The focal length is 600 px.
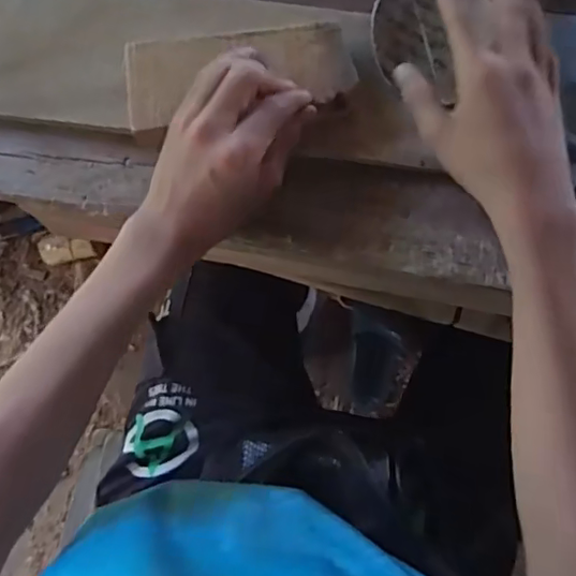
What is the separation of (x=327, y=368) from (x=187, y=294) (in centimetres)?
63.4

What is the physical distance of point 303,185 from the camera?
1.218 ft

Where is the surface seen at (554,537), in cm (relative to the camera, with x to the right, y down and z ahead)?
(13.2, 12.0, 31.2)

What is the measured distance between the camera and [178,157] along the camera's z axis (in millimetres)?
317

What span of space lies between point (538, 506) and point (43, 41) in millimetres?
405

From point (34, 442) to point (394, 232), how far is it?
23.2 cm

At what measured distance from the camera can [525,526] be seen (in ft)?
1.089

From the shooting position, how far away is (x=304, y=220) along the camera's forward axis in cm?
37.7

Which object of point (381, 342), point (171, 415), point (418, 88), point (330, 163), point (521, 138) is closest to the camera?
point (521, 138)

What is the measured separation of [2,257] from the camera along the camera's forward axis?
116.6 centimetres

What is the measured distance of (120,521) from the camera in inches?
13.79

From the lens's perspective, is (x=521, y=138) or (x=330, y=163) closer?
(x=521, y=138)

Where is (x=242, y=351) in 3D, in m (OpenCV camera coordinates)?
(-0.036, 0.049, 0.505)

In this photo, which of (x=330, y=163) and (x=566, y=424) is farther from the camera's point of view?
(x=330, y=163)

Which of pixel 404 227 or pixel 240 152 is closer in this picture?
pixel 240 152

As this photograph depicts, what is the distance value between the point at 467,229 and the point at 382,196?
5.8 centimetres

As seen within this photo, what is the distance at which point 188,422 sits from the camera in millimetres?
493

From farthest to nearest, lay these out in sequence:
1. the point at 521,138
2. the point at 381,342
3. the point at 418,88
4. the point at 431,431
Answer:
the point at 381,342
the point at 431,431
the point at 418,88
the point at 521,138

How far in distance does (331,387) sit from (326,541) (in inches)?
29.07

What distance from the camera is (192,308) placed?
51.4 cm

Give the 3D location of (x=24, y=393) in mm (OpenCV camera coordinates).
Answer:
(-135, 52, 326)

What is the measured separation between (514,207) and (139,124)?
0.710 ft

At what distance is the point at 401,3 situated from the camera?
372mm
